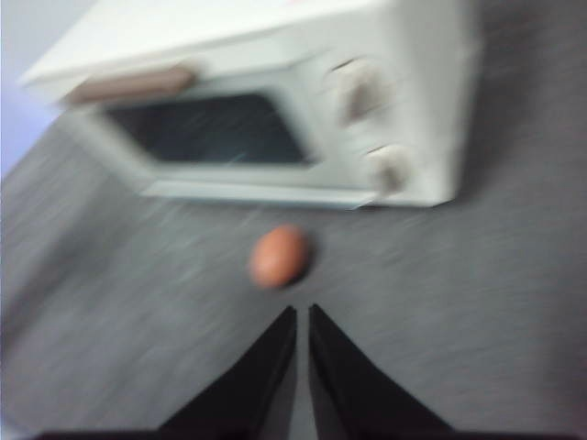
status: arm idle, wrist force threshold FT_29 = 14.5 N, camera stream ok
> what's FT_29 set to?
14.5 N
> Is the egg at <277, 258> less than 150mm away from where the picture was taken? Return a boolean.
false
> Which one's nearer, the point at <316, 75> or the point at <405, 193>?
point at <316, 75>
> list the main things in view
white oven-like appliance, small rounded object, dark surface, gripper tips
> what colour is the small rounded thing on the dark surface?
It's reddish-orange.
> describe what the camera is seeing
A blurry view of a white toaster-oven-like appliance with two knobs on a dark grey surface, with a small rounded object in front of it and dark gripper tips at the bottom edge.
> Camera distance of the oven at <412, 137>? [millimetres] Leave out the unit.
283
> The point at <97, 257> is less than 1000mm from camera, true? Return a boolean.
true
